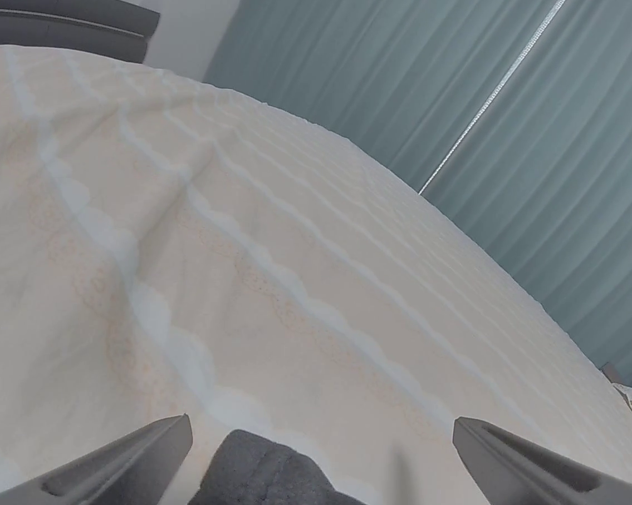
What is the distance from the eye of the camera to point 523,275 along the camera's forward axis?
45.26 inches

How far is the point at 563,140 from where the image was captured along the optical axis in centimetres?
97.1

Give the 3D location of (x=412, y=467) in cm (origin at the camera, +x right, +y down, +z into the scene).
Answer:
(4.3, 9.3, 10.2)

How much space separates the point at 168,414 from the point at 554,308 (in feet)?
5.131

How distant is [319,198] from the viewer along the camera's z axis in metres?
0.310

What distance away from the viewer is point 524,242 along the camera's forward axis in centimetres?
112.9

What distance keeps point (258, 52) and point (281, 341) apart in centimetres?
195.7

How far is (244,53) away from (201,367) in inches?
80.86

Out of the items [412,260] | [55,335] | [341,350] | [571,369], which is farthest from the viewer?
[571,369]

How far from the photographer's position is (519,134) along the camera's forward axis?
106.1 centimetres

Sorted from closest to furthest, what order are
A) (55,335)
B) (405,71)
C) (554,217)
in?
(55,335)
(554,217)
(405,71)

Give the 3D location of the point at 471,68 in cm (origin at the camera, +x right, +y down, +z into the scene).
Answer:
(68.6, -84.6, 109.5)

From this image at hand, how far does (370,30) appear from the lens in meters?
1.255

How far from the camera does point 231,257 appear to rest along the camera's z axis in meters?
0.153

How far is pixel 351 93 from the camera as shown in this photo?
4.533 feet

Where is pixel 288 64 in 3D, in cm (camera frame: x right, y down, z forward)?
(-15.5, -107.4, 150.5)

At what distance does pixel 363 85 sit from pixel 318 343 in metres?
1.514

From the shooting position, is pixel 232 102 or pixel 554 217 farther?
pixel 554 217

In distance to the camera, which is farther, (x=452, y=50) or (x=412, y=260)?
(x=452, y=50)

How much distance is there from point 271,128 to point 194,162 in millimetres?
311

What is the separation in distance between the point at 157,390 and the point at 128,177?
13.6 cm

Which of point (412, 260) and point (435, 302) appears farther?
point (412, 260)

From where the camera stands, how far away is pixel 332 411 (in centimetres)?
10.8
